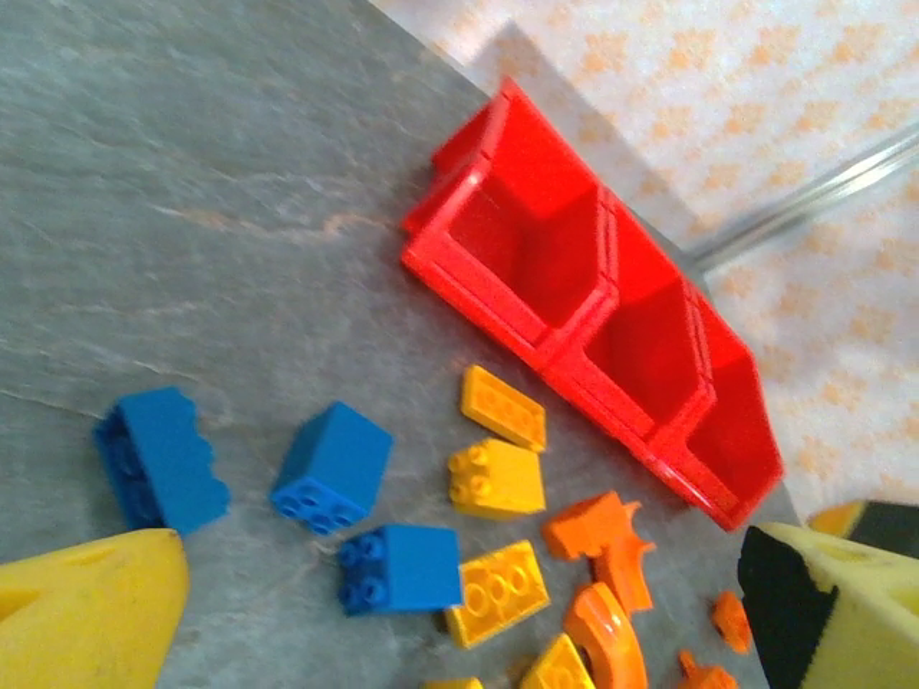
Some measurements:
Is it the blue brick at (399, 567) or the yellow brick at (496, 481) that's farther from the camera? The yellow brick
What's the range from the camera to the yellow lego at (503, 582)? 271 millimeters
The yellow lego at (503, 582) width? 34 millimeters
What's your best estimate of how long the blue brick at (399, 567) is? 49 millimeters
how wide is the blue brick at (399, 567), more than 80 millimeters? No
